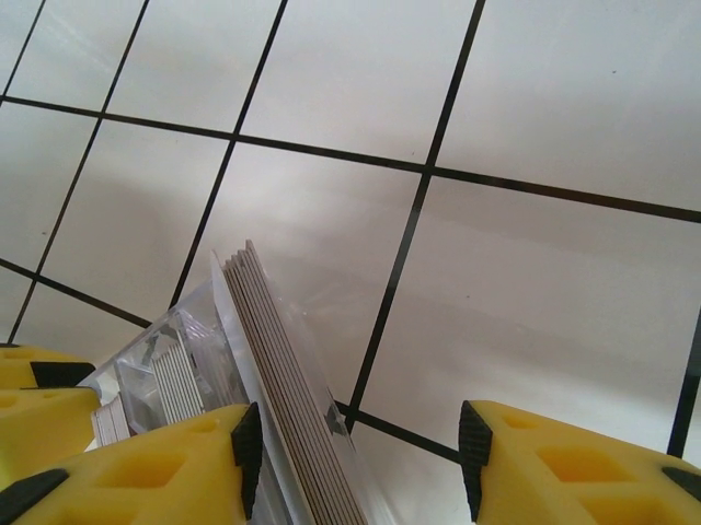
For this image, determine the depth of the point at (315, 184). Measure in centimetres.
Depth: 19.1 cm.
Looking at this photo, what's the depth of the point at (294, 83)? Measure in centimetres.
Looks like 20.7 cm.
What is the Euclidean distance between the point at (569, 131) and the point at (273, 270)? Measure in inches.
They're about 5.1 in apart.
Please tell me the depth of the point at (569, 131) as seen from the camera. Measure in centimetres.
15.8 cm from the camera.
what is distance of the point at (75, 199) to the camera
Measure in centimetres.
Maybe 24.4 cm.
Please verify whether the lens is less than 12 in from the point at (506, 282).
yes
